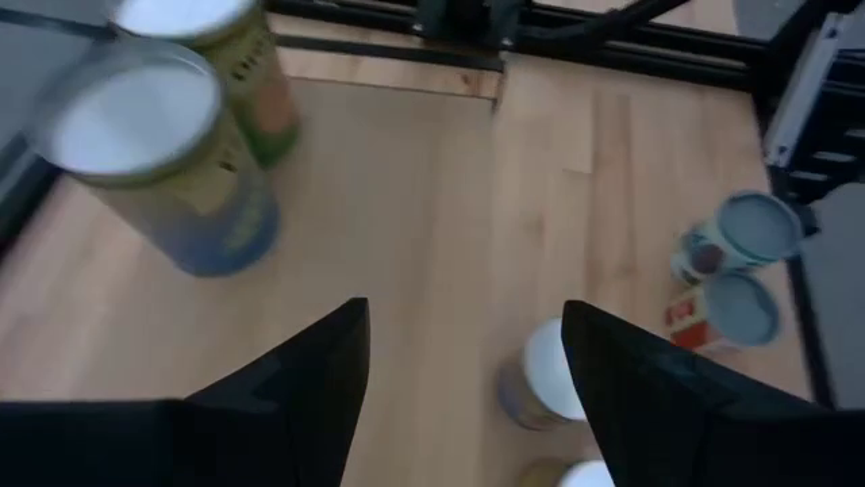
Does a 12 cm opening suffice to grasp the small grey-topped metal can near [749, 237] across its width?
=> Yes
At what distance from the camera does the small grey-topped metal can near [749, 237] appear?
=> 34.9 cm.
